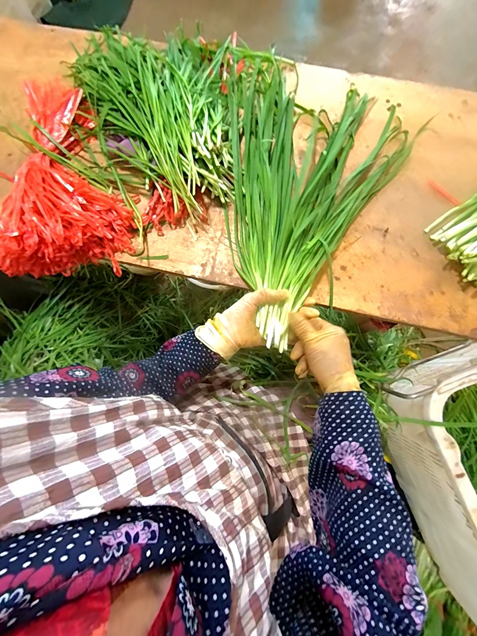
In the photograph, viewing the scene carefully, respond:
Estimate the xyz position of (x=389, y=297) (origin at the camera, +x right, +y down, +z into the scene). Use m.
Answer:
(0.247, -0.033, 0.406)

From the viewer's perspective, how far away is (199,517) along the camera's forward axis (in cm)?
16.6

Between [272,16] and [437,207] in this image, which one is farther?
[272,16]

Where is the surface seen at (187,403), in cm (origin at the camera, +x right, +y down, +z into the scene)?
(-8.9, 14.9, 43.2)

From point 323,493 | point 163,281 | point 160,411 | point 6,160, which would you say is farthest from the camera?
point 163,281

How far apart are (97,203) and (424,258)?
0.548 m

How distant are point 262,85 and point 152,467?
63.7 centimetres

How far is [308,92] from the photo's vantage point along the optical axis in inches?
18.61

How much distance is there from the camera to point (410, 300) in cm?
40.6

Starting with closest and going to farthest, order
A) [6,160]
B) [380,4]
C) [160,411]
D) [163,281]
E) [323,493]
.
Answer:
1. [160,411]
2. [323,493]
3. [6,160]
4. [163,281]
5. [380,4]

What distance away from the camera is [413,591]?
216 mm

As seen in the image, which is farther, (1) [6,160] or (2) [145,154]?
(1) [6,160]

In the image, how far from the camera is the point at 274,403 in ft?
1.594

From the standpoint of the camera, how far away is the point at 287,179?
0.429 m

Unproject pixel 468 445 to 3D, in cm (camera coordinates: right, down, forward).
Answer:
(62.1, 34.3, 66.8)

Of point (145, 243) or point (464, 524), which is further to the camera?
point (464, 524)

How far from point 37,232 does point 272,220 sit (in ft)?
1.173

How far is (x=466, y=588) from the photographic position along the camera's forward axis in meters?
0.578

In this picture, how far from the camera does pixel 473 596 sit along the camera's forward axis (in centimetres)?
56.0

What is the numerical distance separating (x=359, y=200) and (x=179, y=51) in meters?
0.456

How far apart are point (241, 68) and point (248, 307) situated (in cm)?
47.7

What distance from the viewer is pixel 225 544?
161 mm

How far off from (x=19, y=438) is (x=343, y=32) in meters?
1.976
